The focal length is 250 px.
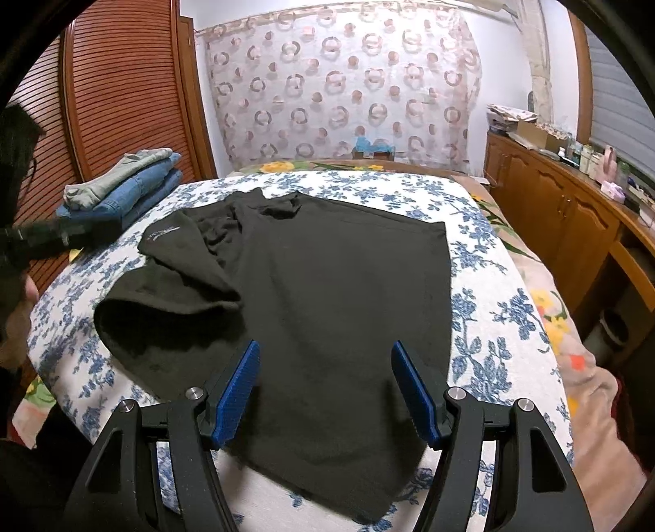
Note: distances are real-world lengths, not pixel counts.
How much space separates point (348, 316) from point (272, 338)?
4.7 centimetres

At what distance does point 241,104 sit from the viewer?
1.618 metres

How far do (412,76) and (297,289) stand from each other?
6.714ft

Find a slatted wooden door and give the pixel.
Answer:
(123,102)

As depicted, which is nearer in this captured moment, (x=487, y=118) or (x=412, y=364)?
(x=412, y=364)

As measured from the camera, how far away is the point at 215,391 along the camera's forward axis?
2.98 inches

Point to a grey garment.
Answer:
(102, 187)

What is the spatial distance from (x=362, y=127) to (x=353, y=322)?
77.68 inches

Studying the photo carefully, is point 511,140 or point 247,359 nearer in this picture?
point 247,359

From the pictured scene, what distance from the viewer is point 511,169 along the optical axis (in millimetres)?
1161

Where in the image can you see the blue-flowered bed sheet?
[491,319]

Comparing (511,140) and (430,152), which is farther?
(430,152)

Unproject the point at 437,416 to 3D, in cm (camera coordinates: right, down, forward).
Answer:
(3.3, 4.1, 6.5)

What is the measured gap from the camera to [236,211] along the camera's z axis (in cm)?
23.4

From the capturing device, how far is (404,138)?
1.725 meters

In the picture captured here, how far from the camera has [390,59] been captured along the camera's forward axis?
4.382 feet

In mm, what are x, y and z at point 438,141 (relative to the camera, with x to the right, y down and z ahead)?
(886, -1079, 1695)

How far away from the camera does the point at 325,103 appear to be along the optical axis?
5.306ft

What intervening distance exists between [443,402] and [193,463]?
7.3 cm

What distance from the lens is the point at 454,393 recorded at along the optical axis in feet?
0.226
